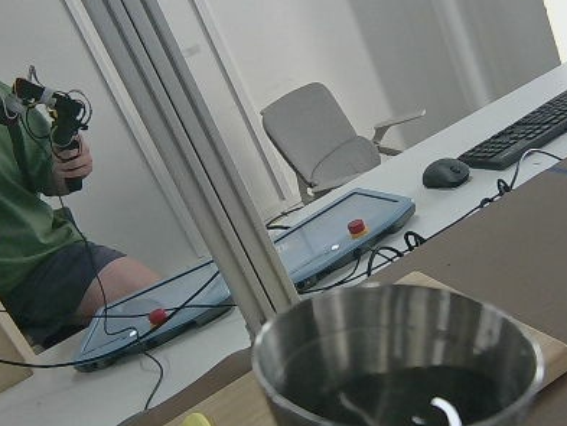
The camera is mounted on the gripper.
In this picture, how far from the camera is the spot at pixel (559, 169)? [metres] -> Around 0.822 m.
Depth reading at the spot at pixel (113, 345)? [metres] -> Around 1.149 m.
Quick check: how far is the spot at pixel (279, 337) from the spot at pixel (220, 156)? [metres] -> Around 0.502 m.
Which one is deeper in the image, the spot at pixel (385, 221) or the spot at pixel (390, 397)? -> The spot at pixel (385, 221).
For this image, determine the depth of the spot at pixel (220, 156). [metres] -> Around 0.672 m.
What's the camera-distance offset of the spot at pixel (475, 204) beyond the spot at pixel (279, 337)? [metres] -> Around 0.914 m.
